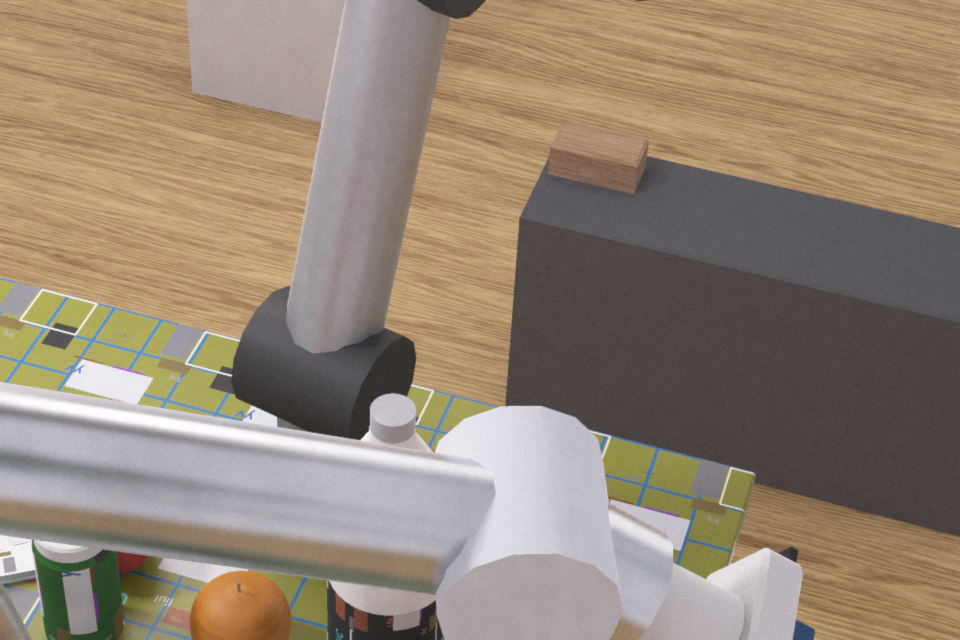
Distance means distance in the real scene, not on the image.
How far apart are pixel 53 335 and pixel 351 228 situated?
1.445 feet

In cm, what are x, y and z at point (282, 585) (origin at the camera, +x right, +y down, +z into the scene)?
(-15.6, 21.0, 160.0)

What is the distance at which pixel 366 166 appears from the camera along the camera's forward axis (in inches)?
57.14

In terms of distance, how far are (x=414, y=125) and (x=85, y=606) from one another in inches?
16.97

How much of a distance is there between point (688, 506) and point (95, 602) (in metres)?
0.50

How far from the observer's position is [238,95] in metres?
3.41

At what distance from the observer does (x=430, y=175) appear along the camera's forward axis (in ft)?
10.86

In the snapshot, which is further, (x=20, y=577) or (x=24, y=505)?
(x=20, y=577)

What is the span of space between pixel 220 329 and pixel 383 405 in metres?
1.74

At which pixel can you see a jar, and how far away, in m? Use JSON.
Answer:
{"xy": [78, 591], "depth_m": 1.482}

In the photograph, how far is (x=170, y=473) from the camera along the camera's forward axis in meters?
0.95

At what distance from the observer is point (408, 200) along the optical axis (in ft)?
4.89

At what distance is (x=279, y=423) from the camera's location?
1.59 m

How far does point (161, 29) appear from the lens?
140.96 inches

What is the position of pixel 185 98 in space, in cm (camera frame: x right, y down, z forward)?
(-50.1, -37.7, 343.5)

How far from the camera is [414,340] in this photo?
3.02 m

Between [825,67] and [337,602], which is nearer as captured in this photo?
[337,602]

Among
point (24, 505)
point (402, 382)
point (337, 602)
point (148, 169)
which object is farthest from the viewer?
point (148, 169)
